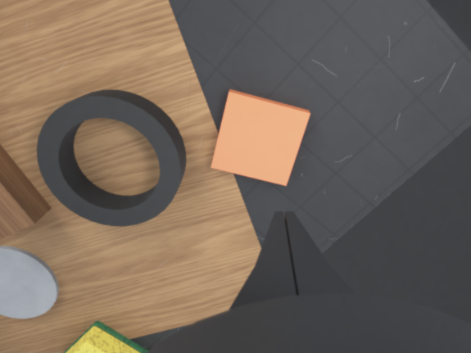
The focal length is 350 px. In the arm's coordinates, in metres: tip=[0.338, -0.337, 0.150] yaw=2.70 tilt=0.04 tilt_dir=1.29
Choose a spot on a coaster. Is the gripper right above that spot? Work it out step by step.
Coaster: pixel (24, 283)
Going straight down, the gripper lands at: (269, 113)
Error right in the image ~ -0.230 m
Error up in the image ~ -0.172 m
Image right, in the arm's axes = (cos(yaw), sin(yaw)) = (cos(2.70), sin(2.70)) = (-0.904, 0.427)
Image up, in the arm's axes = (-sin(yaw), cos(yaw)) = (-0.427, -0.904)
Move = error right * image right + error up * image up = -0.230 * (-0.904, 0.427) + (-0.172) * (-0.427, -0.904) = (0.281, 0.057) m
New position = tip + move = (0.338, -0.337) + (0.281, 0.057) = (0.619, -0.280) m
Length of the move = sqrt(0.281**2 + 0.057**2) = 0.287 m
Lined up (within 0.02 m)? 0.287 >= 0.02, so no
